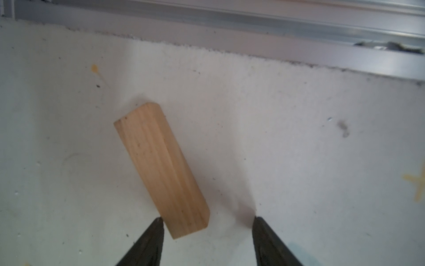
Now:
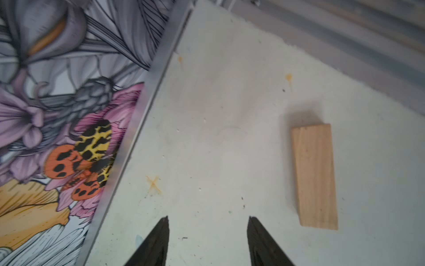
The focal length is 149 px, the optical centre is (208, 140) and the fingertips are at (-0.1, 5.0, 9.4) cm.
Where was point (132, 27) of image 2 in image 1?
out of view
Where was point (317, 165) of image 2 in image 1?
[158, 157]
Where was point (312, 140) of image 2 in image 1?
[139, 130]
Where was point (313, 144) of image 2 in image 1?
[141, 134]
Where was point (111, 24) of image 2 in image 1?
out of view
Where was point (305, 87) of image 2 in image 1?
[116, 70]
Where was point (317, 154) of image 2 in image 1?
[152, 144]
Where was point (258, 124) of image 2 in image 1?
[95, 138]
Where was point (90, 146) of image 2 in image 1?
out of view
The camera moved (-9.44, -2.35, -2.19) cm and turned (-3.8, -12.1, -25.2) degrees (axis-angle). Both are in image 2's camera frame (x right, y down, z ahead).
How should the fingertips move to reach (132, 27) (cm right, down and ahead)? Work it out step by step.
Same point in image 1: out of view, so can't triangulate
Depth by eye ≈ 16.0 cm
Right of the camera ≈ -8.2 cm
Down from the camera ≈ -11.4 cm
Offset = (right, down, depth) − fingertips = (-8.2, -11.4, 16.0) − (-0.1, 5.0, 9.4) = (-8.1, -16.4, 6.6) cm
Would the fingertips close on that exact spot? no
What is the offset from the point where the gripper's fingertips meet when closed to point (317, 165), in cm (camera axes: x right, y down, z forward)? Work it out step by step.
Same point in image 1: (158, 157)
Lens distortion: small
Without the rotation = (158, 157) rotated by (3.8, 12.1, 25.2) degrees = (190, 132)
Disparity in x = 190 − 317 = -127 px
Pixels from centre = 190 − 208 = -18 px
Depth = (focal length × move right − pixels from centre × move ahead) ÷ disparity = (149 × (-9.44) − (-18) × (-2.19)) ÷ (-127) = (-1406.56 − 39.42) ÷ (-127) = -1445.98 ÷ (-127) = 11.4 cm
Right of the camera = (x − centre x) × depth ÷ focal length = (317 − 208) × 11.4 ÷ 149 = 8.3 cm
Down from the camera = (y − centre y) × depth ÷ focal length = (165 − 140) × 11.4 ÷ 149 = 1.9 cm
Offset = (right, down, depth) − fingertips = (8.3, 1.9, 11.4) − (-0.1, 5.0, 9.4) = (8.4, -3.1, 2.0) cm
Would the fingertips close on that exact spot? no
